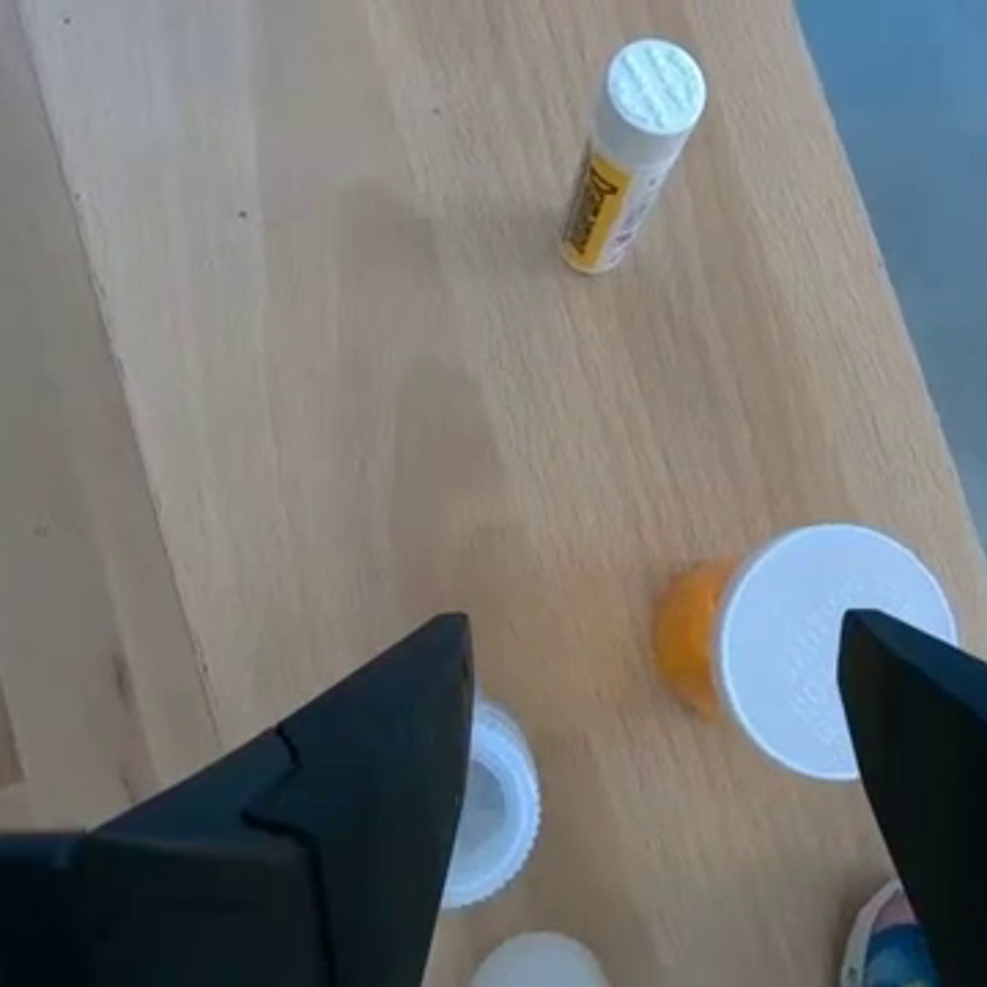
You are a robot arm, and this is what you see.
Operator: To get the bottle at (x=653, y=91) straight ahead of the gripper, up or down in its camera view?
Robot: Up
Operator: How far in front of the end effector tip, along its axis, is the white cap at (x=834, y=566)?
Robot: 5.0 cm
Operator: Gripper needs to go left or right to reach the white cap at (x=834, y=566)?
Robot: Right
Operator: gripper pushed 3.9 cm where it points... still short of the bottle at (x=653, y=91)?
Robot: Yes
